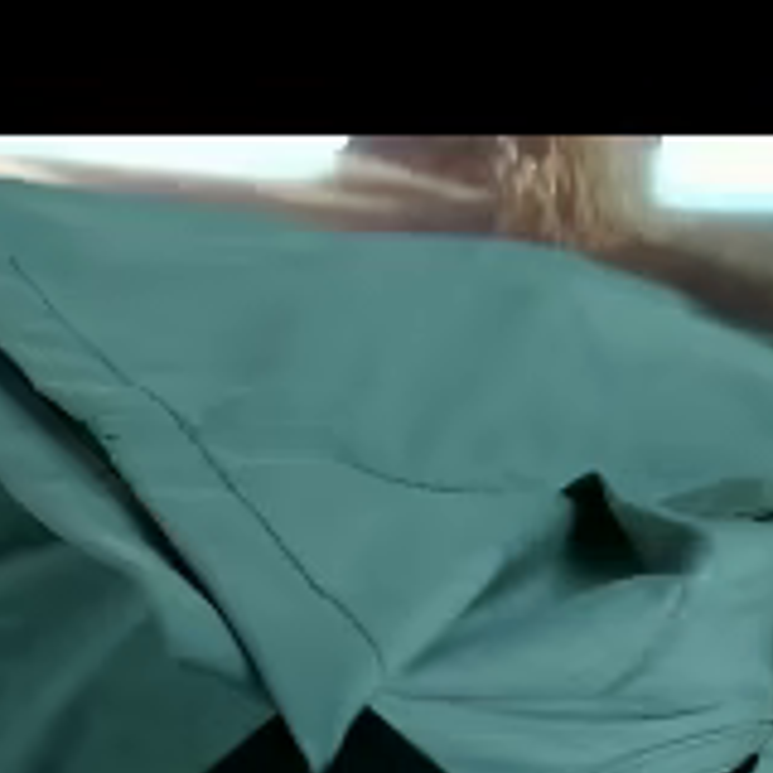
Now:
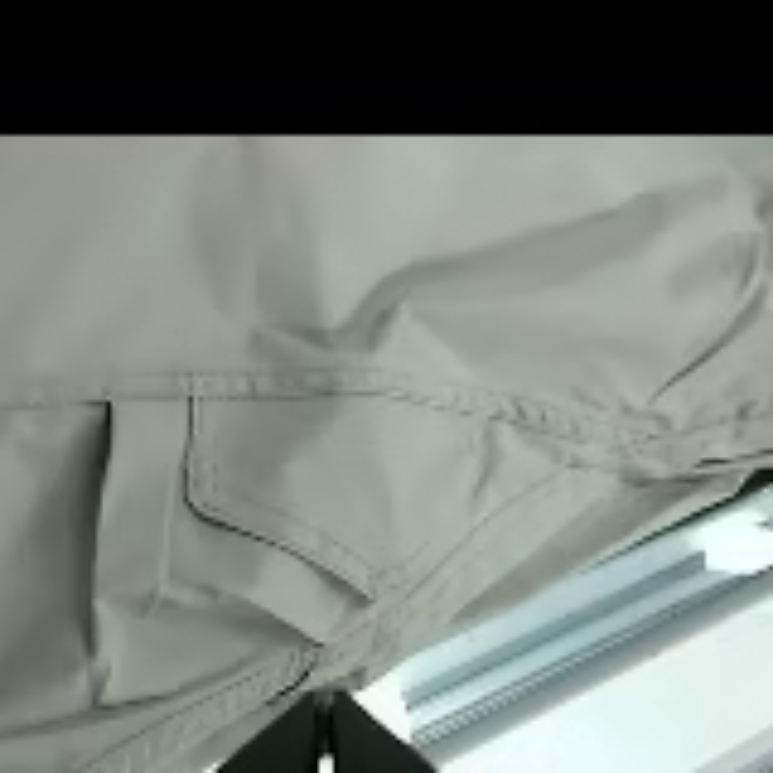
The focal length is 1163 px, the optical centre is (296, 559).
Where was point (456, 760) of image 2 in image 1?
out of view
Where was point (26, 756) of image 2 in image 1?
out of view
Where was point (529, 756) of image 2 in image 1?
out of view
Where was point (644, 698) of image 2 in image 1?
out of view
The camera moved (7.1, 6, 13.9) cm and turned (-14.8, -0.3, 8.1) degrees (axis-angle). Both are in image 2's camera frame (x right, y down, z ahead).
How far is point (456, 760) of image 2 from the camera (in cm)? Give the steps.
Same point in image 1: out of view, so can't triangulate
Depth: about 41.4 cm
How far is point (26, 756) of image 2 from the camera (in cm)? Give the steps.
Same point in image 1: out of view, so can't triangulate
Depth: about 32.2 cm
